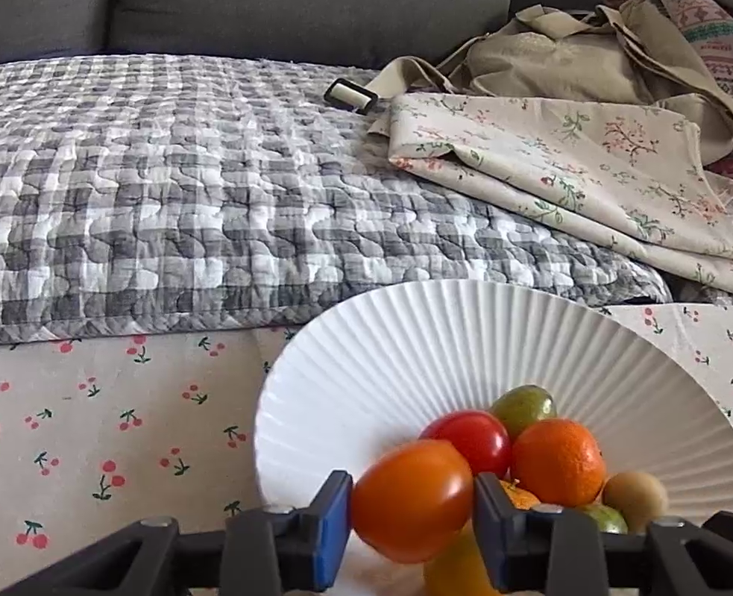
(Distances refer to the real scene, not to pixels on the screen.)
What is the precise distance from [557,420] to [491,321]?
0.079 m

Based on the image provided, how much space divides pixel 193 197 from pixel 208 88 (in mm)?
286

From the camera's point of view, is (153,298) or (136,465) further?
(153,298)

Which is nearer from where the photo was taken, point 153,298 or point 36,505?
point 36,505

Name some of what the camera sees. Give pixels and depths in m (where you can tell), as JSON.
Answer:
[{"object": "orange tomato", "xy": [412, 500], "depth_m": 0.131}, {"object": "bowl", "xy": [347, 375], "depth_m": 0.237}, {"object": "red tomato", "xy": [472, 438]}, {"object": "mandarin", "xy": [558, 461], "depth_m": 0.197}, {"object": "green fruit", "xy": [524, 409], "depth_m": 0.232}]

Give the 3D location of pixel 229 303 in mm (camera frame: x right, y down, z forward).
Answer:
(-72, 2, 288)

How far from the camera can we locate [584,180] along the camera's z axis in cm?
43.5

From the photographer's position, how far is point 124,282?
0.900 feet

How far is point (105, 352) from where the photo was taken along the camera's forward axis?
265 millimetres

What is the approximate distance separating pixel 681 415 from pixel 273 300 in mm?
217

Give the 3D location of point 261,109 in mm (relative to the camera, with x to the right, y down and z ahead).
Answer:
(-93, -165, 461)

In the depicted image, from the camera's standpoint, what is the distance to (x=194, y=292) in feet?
0.932

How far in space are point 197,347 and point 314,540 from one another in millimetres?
196

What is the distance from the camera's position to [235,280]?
0.959 ft

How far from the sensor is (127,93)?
0.477 meters

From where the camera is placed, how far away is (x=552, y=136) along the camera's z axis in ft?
1.603

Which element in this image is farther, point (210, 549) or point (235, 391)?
point (235, 391)

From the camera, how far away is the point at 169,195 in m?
0.302
